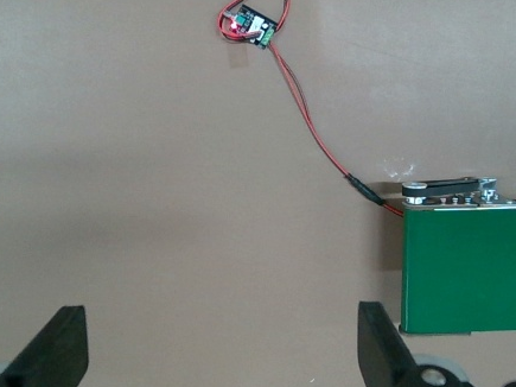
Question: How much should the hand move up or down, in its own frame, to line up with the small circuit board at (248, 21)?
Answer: 16.9 centimeters up.

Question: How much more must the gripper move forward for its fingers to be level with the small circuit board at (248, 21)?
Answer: 40.1 centimeters.

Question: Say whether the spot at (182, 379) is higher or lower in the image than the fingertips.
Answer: Lower.

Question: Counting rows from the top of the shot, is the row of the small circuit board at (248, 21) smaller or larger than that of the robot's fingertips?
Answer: Smaller.

